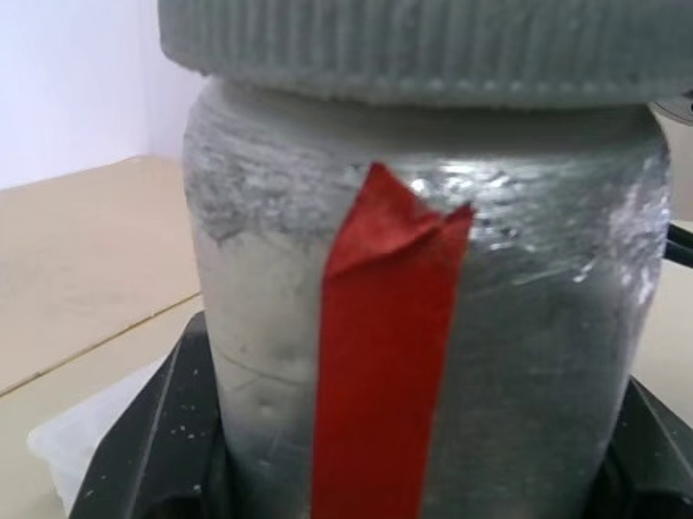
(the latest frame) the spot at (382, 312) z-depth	2 in
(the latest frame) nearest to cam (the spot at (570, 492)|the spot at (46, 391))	the spot at (570, 492)
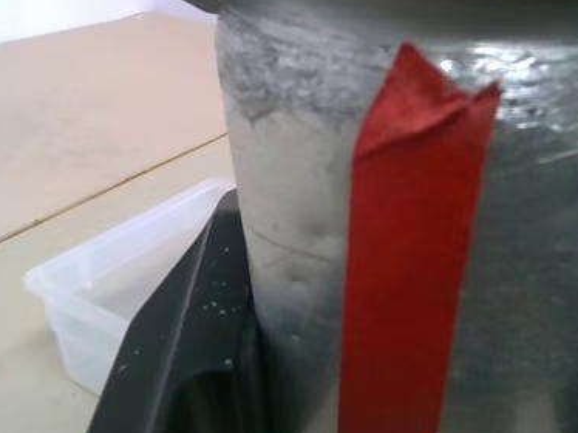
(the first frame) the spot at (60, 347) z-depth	13 in
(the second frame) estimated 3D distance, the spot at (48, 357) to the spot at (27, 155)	8 in
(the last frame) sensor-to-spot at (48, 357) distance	9 in
